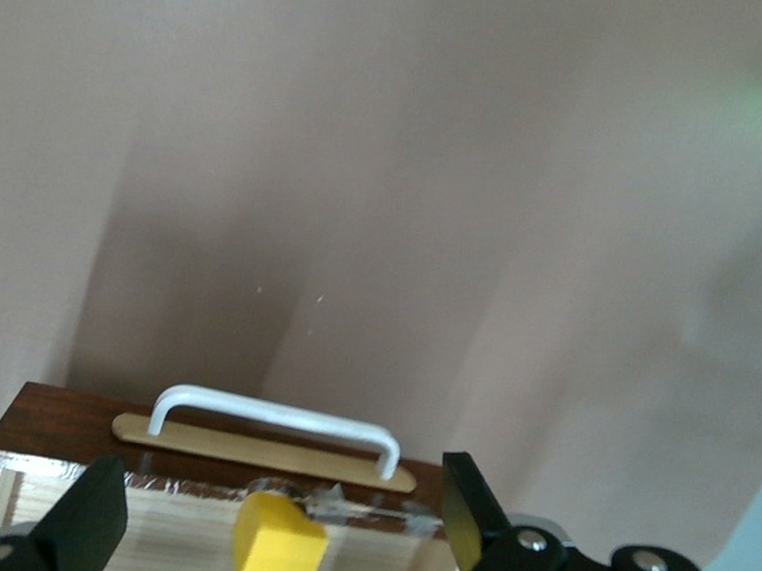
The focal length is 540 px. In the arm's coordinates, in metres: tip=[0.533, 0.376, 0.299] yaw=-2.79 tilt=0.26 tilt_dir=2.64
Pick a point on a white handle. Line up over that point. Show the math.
White handle: pixel (181, 396)
Spot straight below the gripper: (242, 231)
Offset right in the picture ≈ -0.046 m
Offset up in the picture ≈ -0.062 m
Picture right, in the arm's axes = (cos(yaw), sin(yaw)) = (cos(-2.79), sin(-2.79)) = (-0.939, -0.344)
Picture up, in the arm's axes = (-sin(yaw), cos(yaw)) = (0.344, -0.939)
Move = offset right × picture right + offset up × picture up = -0.046 × (-0.939, -0.344) + (-0.062) × (0.344, -0.939) = (0.022, 0.074) m
New position = tip + move = (0.533, 0.376) + (0.022, 0.074) = (0.555, 0.450) m
Distance to move = √(0.022² + 0.074²) = 0.077 m
Lined up before moving (within 0.02 m)? 0.077 ≥ 0.02, so no
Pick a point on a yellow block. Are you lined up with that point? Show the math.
Yellow block: pixel (279, 543)
Spot straight below the gripper: (242, 231)
Offset right in the picture ≈ 0.006 m
Offset up in the picture ≈ -0.161 m
Picture right, in the arm's axes = (cos(yaw), sin(yaw)) = (cos(-2.79), sin(-2.79)) = (-0.939, -0.344)
Picture up, in the arm's axes = (-sin(yaw), cos(yaw)) = (0.344, -0.939)
Move = offset right × picture right + offset up × picture up = 0.006 × (-0.939, -0.344) + (-0.161) × (0.344, -0.939) = (-0.061, 0.149) m
New position = tip + move = (0.533, 0.376) + (-0.061, 0.149) = (0.472, 0.525) m
Distance to move = √((-0.061)² + 0.149²) = 0.161 m
Lined up (within 0.02 m)? 0.161 ≥ 0.02, so no
